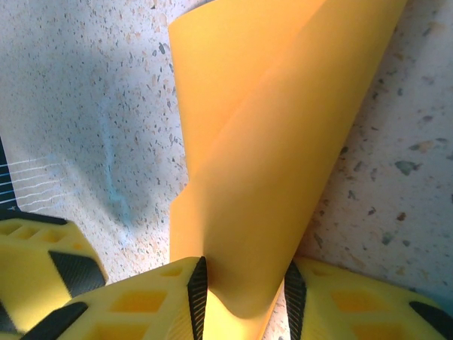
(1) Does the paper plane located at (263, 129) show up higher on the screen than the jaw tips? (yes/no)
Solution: yes
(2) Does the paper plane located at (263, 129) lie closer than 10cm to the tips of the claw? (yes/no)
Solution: yes
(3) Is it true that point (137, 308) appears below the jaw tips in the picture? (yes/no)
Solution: yes
